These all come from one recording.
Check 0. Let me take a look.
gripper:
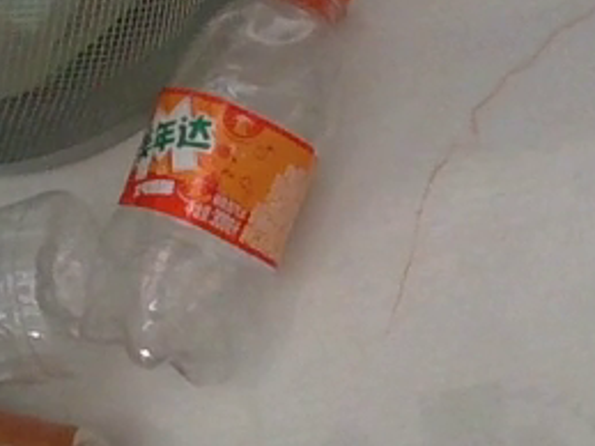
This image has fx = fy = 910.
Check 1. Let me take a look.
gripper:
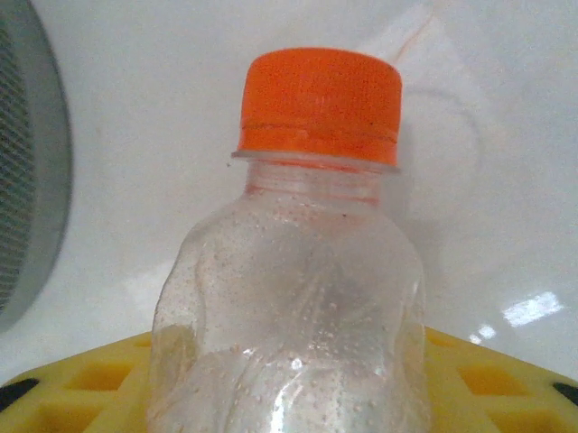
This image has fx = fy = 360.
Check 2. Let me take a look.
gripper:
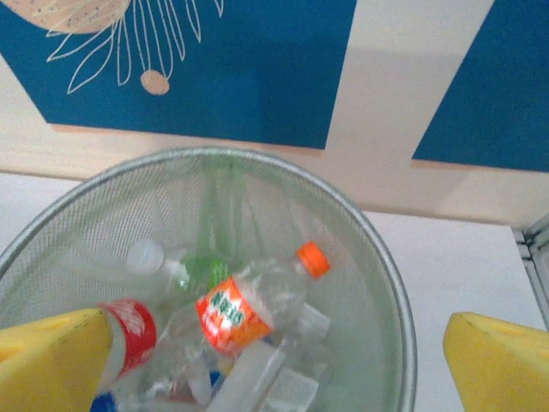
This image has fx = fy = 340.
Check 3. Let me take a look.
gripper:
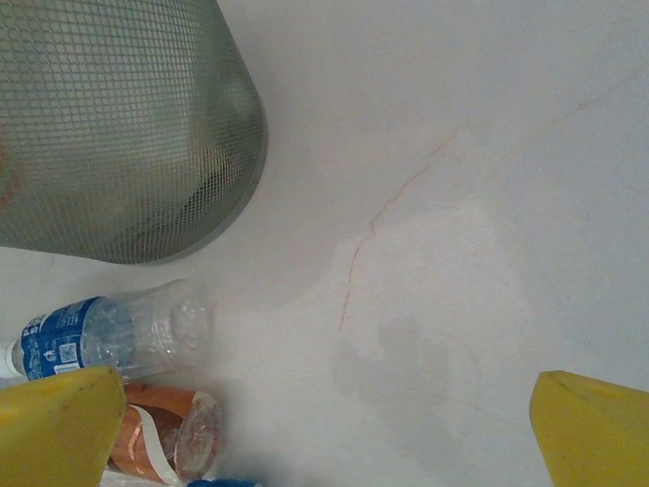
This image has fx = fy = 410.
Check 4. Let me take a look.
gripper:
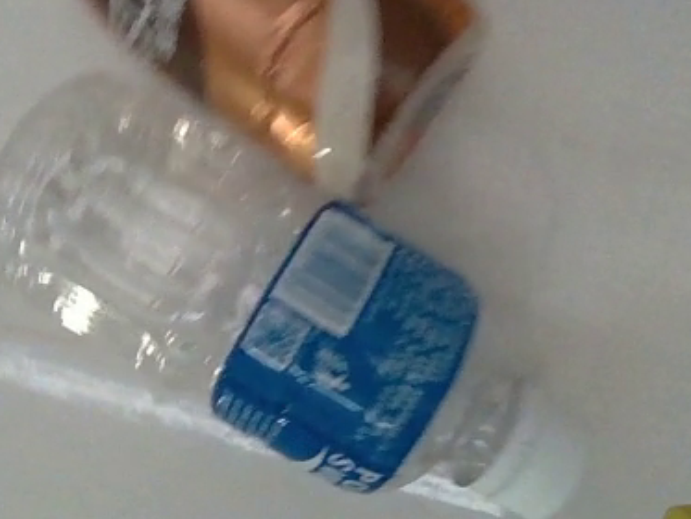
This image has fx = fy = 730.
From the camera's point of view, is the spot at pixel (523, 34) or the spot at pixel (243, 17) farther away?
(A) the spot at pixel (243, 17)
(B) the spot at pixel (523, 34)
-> B
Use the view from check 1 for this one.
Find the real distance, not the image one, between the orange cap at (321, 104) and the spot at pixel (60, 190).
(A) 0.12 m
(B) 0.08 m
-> A
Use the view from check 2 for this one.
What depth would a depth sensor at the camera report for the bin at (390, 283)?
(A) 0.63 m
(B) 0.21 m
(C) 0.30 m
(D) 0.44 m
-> B
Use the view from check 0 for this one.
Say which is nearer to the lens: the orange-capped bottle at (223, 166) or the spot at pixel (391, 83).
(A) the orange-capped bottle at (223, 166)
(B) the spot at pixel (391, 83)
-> A
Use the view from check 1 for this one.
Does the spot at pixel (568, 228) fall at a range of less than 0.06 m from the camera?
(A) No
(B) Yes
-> A
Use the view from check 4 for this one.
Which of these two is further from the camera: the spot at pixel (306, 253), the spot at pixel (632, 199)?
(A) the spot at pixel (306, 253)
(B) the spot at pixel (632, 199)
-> B
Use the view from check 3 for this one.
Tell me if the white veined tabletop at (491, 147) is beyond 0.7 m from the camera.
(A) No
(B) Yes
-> A
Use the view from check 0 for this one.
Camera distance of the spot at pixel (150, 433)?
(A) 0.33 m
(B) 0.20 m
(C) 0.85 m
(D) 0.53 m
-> A
